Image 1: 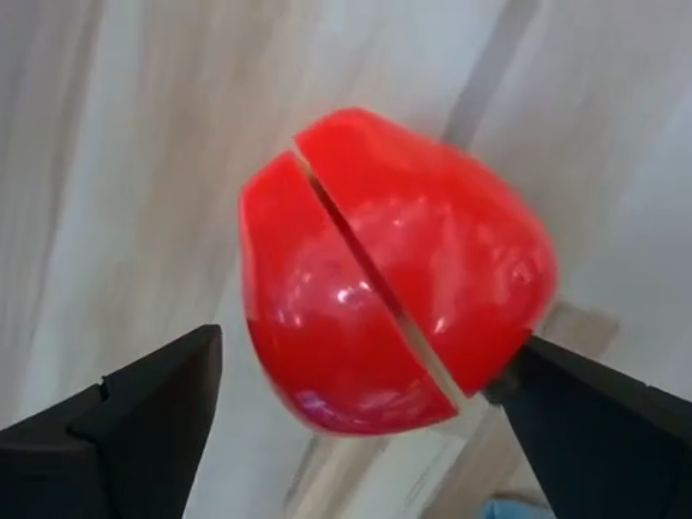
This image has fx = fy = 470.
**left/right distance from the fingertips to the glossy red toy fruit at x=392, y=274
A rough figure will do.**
Right by 2 mm.

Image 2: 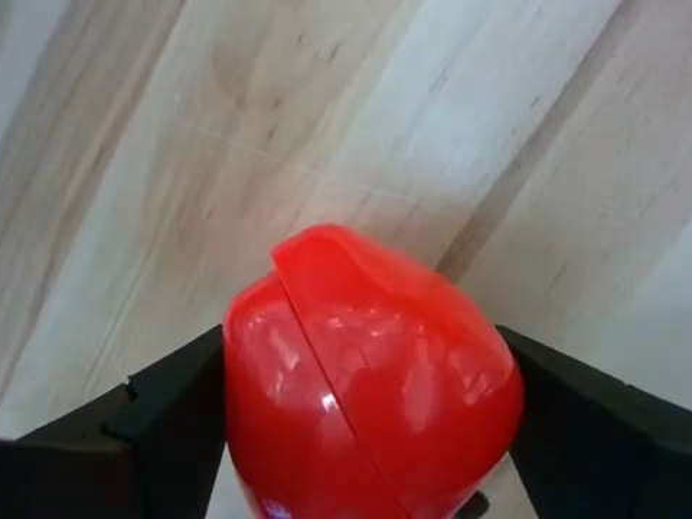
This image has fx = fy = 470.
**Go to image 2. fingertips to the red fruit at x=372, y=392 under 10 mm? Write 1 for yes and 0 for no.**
0

